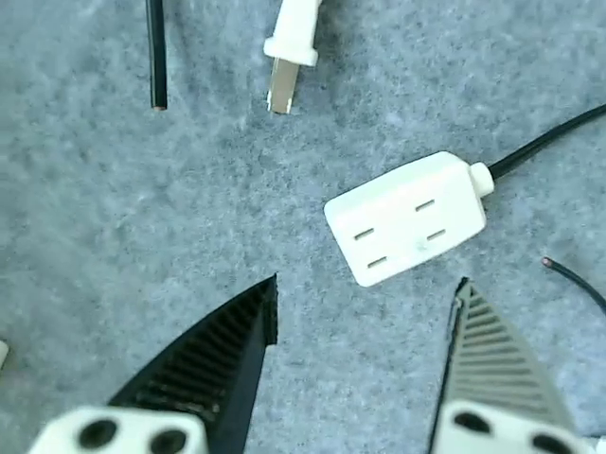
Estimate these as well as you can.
How much farther away does the spot at [95, 378] sit than the loose plug located at [292, 43]? (Unit: millimeters) Digits only.
73
I need the depth offset of the spot at [434, 298] relative to the spot at [102, 64], please. (Unit: millimeters) Digits only.
39
Estimate the distance that separates the spot at [95, 378] and the loose plug located at [292, 43]. (Unit: millimeters) Digits only.
168
how far is it the spot at [102, 64] to the socket block located at [407, 218]
(Unit: millimeters) Digits only.
111
Which of the spot at [72, 387] and the socket block located at [407, 218] is the camera farther from?
spot at [72, 387]
Tell me the distance from the viewpoint to the spot at [30, 228]. (Unit: millimeters) Digits only.
164
